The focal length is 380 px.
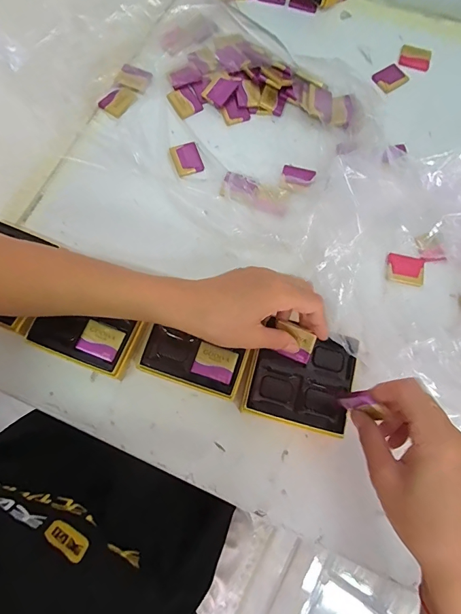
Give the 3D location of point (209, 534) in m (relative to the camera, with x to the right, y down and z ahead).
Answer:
(-0.027, 0.292, 0.484)

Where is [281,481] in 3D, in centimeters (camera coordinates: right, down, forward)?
(4.8, 16.5, 35.5)

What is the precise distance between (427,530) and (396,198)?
332 millimetres

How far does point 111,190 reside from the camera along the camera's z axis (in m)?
0.444

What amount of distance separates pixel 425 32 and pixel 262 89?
27.1 centimetres

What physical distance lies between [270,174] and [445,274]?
0.229 meters

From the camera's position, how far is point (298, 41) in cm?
52.0

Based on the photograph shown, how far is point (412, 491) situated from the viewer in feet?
0.823

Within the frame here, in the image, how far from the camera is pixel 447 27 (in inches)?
21.42

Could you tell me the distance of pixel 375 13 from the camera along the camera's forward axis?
0.547 meters

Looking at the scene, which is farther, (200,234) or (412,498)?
(200,234)

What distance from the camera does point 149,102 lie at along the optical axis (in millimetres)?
478

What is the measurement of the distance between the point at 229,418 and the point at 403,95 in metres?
0.465

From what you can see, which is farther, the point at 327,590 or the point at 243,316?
the point at 327,590

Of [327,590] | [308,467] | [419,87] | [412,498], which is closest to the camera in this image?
[412,498]

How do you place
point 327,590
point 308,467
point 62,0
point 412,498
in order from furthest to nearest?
point 327,590, point 62,0, point 308,467, point 412,498

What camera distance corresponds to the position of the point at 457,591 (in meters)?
0.229

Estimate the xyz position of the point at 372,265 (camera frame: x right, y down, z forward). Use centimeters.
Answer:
(15.8, -4.6, 41.8)

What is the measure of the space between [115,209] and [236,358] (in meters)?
0.228

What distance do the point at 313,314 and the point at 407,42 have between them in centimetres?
46.2

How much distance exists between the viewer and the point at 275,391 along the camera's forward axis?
0.358 metres

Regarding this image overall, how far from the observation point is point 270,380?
1.182 ft

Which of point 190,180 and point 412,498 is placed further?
point 190,180
